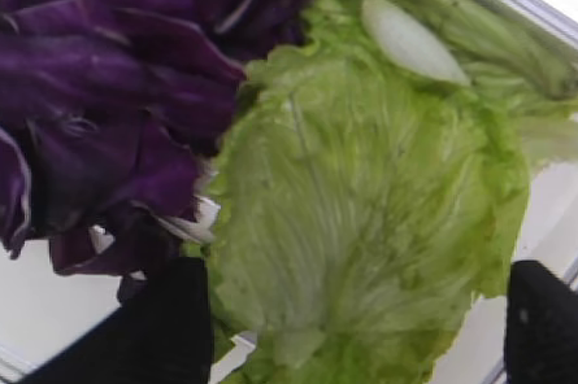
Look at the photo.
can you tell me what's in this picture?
a close-up of green lettuce-like leaves and purple cabbage-like leaves in a clear container, with two dark gripper fingers at the bottom corners.
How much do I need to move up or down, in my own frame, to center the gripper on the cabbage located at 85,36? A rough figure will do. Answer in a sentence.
The cabbage located at 85,36 is 4 cm up.
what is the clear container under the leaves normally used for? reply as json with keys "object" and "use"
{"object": "clear container", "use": "holding or storing things such as food"}
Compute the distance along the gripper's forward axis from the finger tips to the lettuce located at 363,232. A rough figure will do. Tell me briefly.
Looks like 4 cm.
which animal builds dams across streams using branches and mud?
the beaver
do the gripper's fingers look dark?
yes, they look black
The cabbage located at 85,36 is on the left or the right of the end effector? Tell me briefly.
Left, as far as I can tell.
